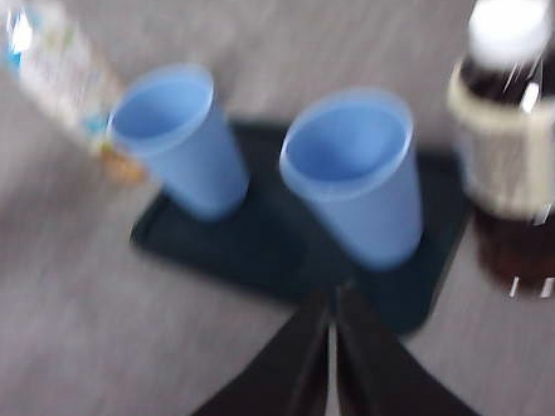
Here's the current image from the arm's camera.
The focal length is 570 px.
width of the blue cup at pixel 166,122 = 7 centimetres.
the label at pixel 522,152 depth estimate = 25 centimetres.
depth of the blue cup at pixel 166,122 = 45 centimetres.
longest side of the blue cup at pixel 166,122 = 12 centimetres.
